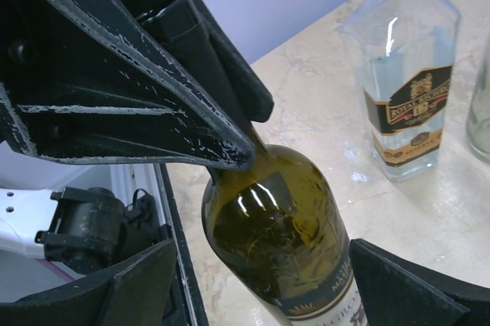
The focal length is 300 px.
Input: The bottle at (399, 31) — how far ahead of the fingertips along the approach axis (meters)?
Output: About 0.123 m
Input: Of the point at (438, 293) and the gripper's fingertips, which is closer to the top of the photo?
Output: The gripper's fingertips
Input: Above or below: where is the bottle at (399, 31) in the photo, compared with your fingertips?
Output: Above
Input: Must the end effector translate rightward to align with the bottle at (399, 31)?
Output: Yes
